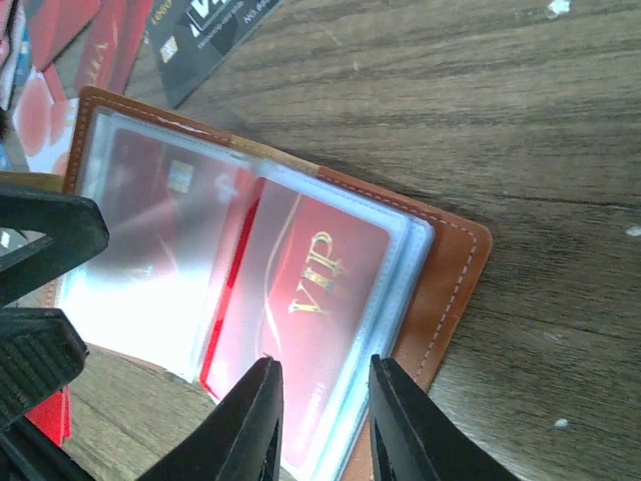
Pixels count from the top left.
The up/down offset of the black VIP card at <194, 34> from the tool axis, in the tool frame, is 81 mm up.
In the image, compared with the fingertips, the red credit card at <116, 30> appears higher.
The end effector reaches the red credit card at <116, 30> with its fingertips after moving 113 mm to the left, 86 mm up and 165 mm forward.
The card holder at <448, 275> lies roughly 45 mm from the fingertips.
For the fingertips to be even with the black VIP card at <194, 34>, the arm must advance 123 mm.
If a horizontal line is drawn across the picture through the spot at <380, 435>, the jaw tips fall above it.
